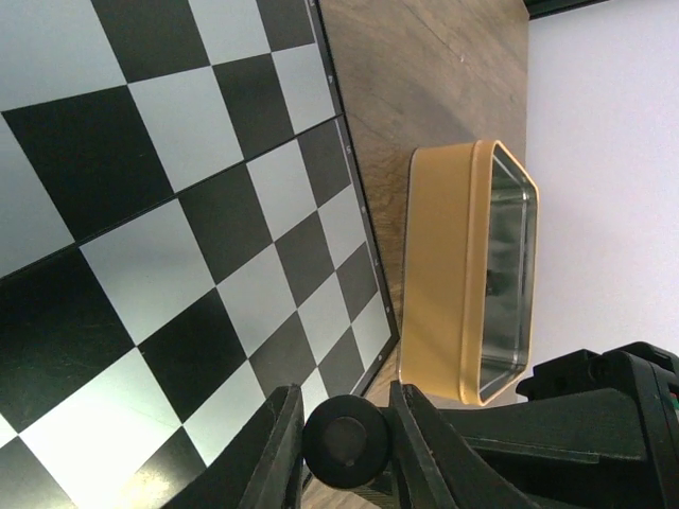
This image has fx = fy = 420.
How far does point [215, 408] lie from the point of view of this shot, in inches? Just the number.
5.5
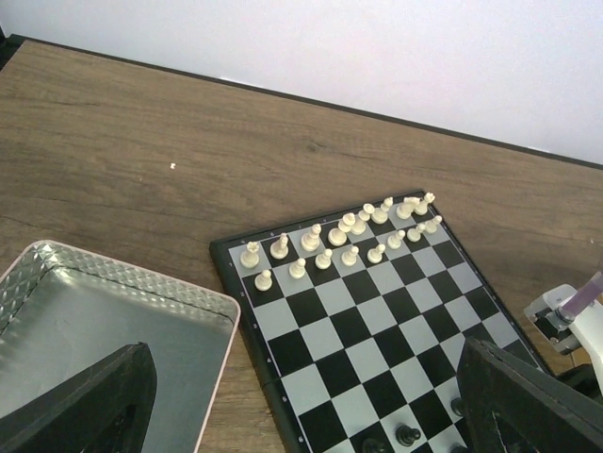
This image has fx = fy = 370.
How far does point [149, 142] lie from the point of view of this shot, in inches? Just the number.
16.7
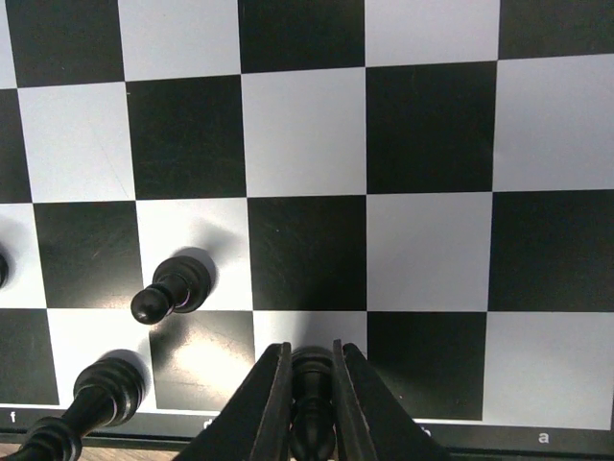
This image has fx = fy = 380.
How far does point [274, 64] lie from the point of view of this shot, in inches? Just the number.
3.7
